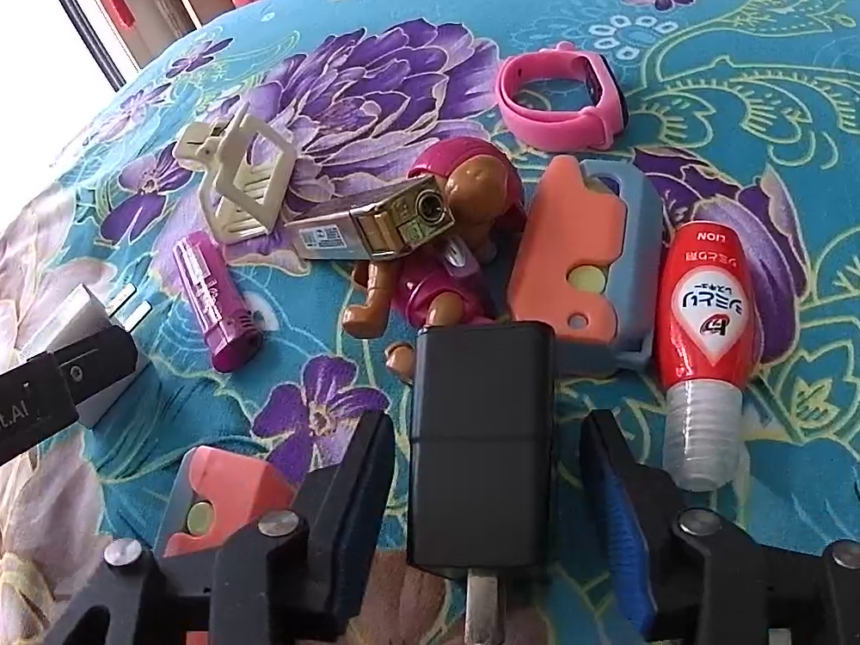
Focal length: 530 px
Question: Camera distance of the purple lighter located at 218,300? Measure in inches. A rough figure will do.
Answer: Estimated at 7 inches.

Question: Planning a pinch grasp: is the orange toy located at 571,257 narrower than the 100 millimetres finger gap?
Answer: yes

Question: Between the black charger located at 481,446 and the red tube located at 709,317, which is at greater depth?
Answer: Looks like the red tube.

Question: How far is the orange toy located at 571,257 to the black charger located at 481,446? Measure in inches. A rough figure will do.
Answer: Looks like 3 inches.

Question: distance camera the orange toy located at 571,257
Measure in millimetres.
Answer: Roughly 145 millimetres from the viewpoint.

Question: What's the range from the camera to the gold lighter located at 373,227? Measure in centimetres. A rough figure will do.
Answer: It's about 14 centimetres away.

